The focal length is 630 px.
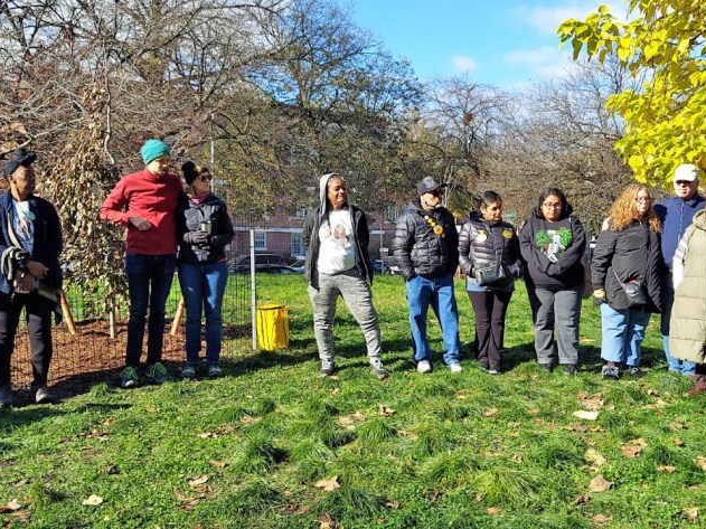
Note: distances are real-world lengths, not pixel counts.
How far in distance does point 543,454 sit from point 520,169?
23630 millimetres

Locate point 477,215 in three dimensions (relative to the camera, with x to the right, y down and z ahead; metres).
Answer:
(1.17, -0.46, 5.90)

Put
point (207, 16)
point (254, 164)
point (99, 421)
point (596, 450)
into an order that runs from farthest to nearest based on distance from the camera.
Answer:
point (254, 164) → point (207, 16) → point (99, 421) → point (596, 450)

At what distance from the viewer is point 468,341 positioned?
24.7ft

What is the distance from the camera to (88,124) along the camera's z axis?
6852 mm

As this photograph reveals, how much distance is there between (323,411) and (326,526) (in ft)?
5.38

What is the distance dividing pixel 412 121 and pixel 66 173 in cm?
2199

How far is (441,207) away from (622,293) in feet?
5.81

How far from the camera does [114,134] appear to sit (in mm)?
8326

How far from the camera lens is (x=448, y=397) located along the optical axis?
5.01 meters

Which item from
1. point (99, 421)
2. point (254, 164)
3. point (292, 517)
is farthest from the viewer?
point (254, 164)

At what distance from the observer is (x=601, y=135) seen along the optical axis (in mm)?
24384

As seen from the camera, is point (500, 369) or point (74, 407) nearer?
point (74, 407)

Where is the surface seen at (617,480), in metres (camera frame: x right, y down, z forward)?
(1.45, 1.18, 3.41)

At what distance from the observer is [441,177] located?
110ft

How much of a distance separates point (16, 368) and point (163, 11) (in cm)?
836

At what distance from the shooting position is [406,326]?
8.53m

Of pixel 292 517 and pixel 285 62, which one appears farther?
pixel 285 62

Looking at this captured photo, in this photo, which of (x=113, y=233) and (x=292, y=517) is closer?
(x=292, y=517)

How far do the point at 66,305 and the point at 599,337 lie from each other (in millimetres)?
6419

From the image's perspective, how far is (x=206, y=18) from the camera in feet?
41.1

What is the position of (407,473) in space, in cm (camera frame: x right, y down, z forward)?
(31, 118, 355)

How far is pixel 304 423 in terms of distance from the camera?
14.1 ft
